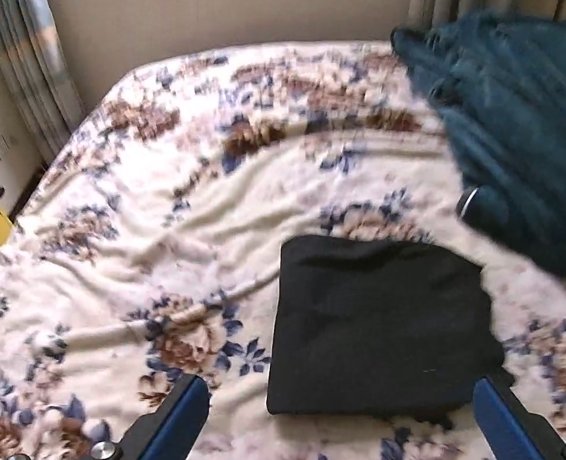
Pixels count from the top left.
Query: Let me know the depth of the spot at pixel (538, 48).
A. 41.1 in
B. 21.7 in
C. 78.0 in
Result: B
Query: Let me know the depth of the spot at pixel (433, 116).
A. 57.6 in
B. 27.1 in
Result: B
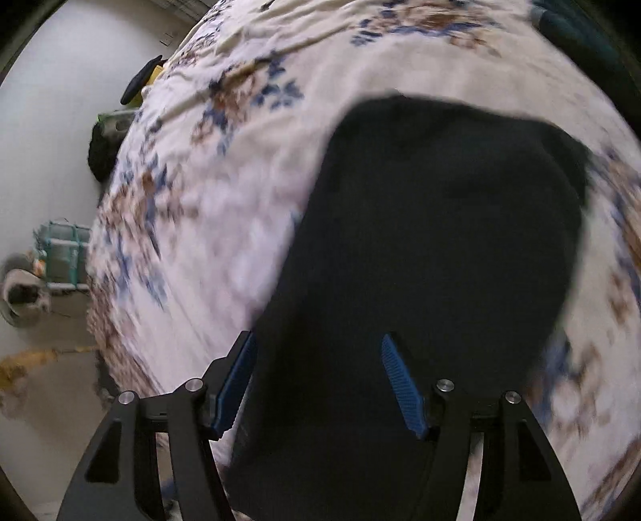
Query: Let me know the depth of the spot at pixel (210, 303).
A. 56.4 in
B. 19.6 in
C. 33.3 in
D. 11.6 in
Result: D
Query: Let me know the depth of the spot at pixel (446, 191).
A. 4.2 in
B. 7.7 in
Result: B
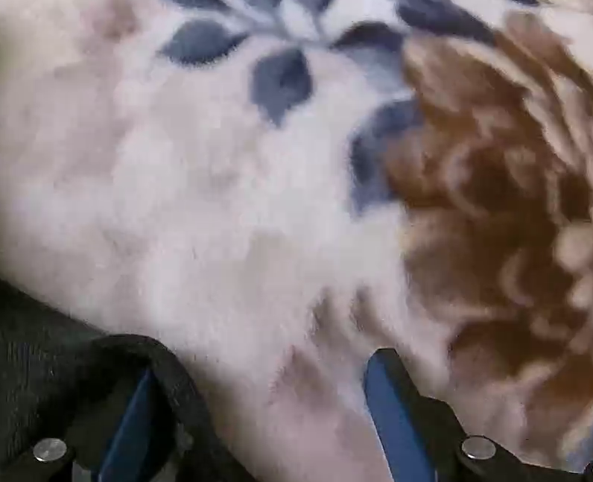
Query: Let me know the depth of the spot at pixel (198, 36).
A. 5.6 in
B. 9.9 in
C. 3.2 in
Result: A
Query: Let me know the depth of the spot at pixel (92, 92).
A. 10.9 in
B. 7.6 in
C. 5.3 in
Result: C
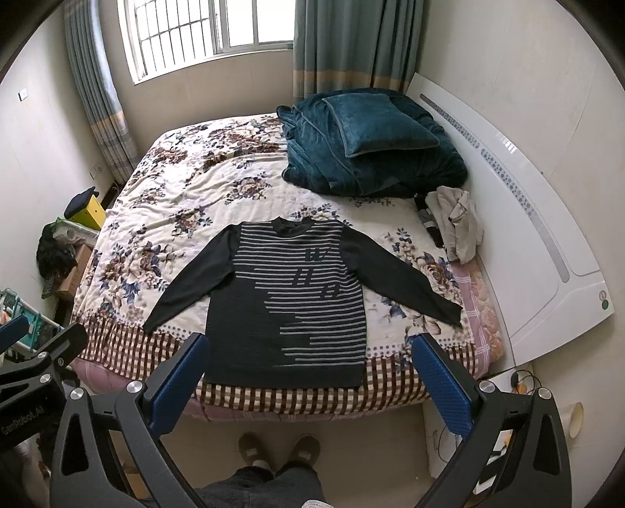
Query: Let me know the depth of the spot at pixel (313, 118).
A. 41.6 in
B. 20.0 in
Result: A
Query: Let me know the depth of the spot at pixel (368, 435).
A. 16.1 in
B. 33.8 in
Result: B
